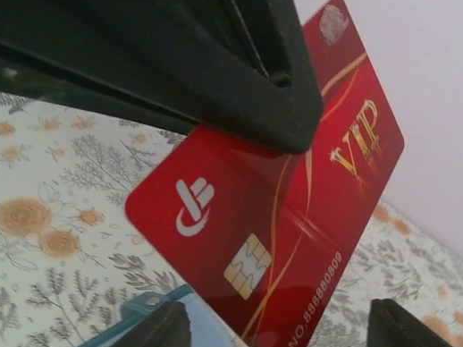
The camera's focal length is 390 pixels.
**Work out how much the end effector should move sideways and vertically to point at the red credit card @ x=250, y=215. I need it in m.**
I'd say 0.007 m left and 0.034 m up.

